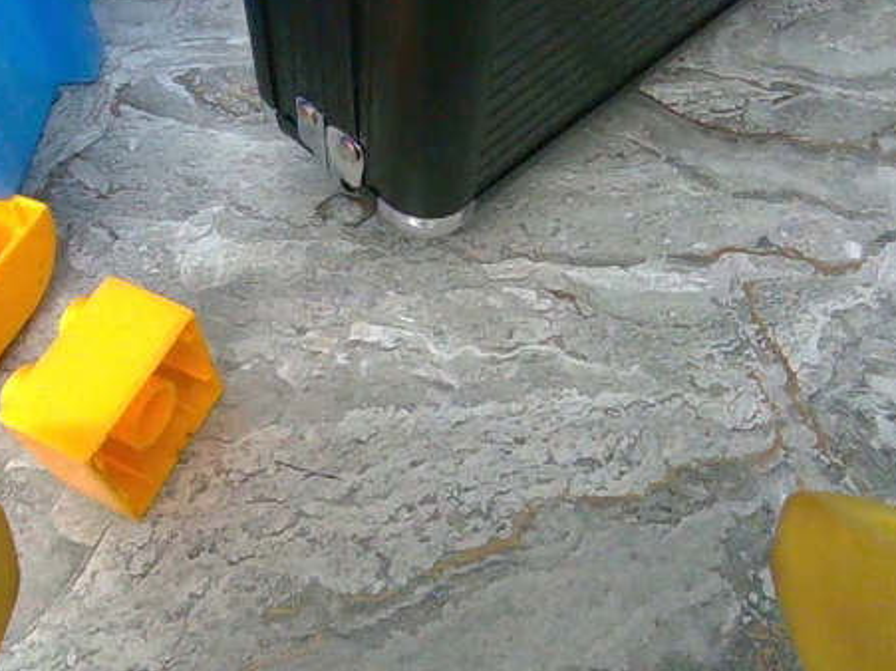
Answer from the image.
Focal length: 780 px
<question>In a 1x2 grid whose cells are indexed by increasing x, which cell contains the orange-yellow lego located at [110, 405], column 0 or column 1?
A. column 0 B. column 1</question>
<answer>A.</answer>
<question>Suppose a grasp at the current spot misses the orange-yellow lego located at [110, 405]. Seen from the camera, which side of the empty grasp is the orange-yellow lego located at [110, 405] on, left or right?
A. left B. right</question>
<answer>A.</answer>
